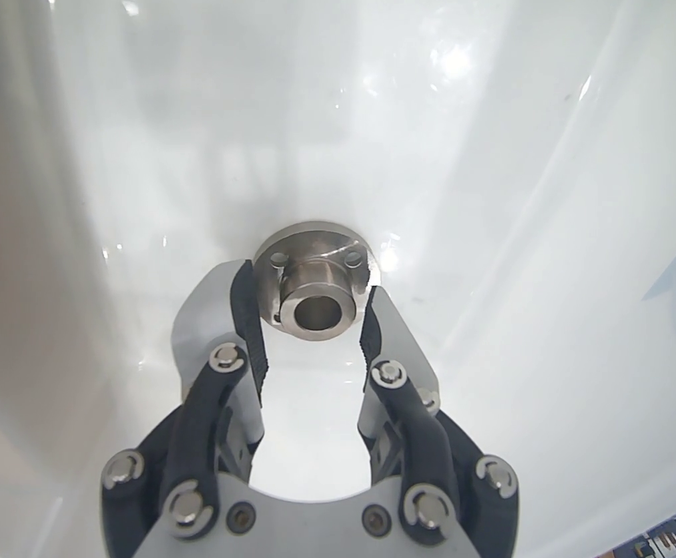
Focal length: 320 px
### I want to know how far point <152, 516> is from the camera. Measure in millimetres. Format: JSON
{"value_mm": 59}

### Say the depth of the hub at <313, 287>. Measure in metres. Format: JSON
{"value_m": 0.124}

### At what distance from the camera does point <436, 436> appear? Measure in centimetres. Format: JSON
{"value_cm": 7.3}

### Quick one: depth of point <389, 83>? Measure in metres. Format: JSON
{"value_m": 0.106}

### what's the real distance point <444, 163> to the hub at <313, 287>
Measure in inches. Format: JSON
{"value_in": 2.6}

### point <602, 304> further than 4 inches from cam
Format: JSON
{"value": true}

